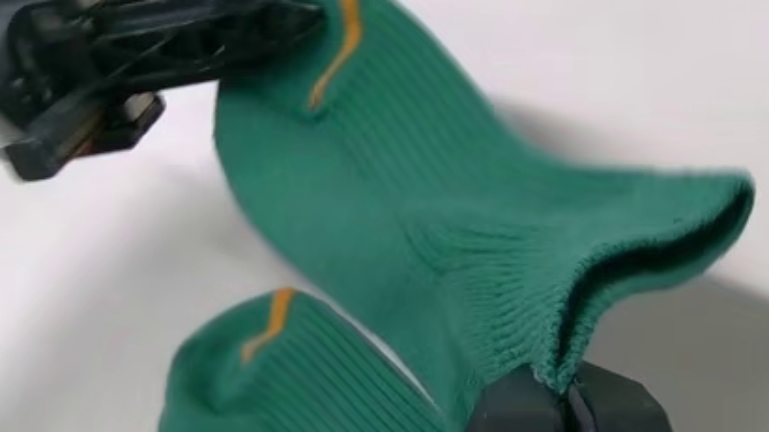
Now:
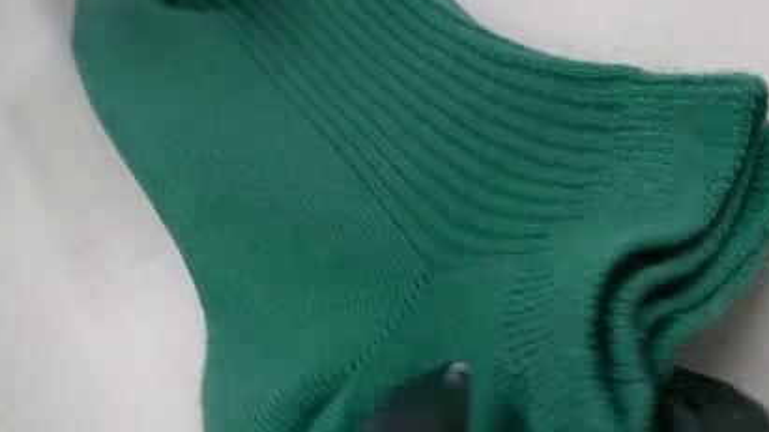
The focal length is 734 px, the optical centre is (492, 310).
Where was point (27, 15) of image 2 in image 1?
[101, 388]
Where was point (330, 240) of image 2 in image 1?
out of view
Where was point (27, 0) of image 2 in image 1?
[99, 374]
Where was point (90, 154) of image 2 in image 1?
out of view
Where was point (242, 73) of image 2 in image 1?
out of view
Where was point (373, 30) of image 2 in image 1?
[374, 427]
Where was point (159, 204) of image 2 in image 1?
out of view
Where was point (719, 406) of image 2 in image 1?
on the gripper
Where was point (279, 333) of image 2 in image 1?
out of view
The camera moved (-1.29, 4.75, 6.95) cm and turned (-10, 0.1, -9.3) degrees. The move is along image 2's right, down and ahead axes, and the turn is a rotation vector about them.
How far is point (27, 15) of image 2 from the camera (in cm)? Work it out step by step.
Match in image 1: (101, 388)
Lens distortion: too large to triangulate
Estimated depth ≈ 23.1 cm
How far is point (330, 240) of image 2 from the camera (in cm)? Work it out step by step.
Match in image 1: out of view, so can't triangulate
Estimated depth ≈ 13.3 cm
